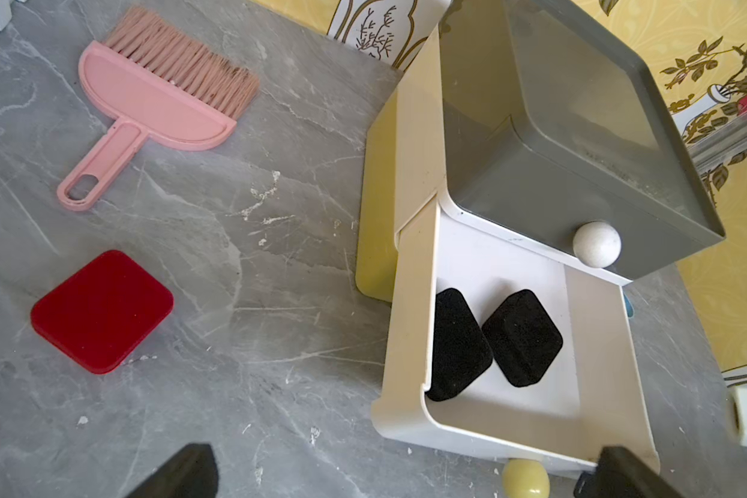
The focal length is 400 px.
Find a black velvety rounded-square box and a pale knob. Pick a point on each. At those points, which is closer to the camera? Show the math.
Black velvety rounded-square box: at (521, 332), depth ≈ 30.4 cm
Pale knob: at (596, 245), depth ≈ 26.4 cm
Depths: 26.4 < 30.4
Closer: pale knob
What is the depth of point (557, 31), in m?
0.312
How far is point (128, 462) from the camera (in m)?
0.235
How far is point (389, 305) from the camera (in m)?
0.377
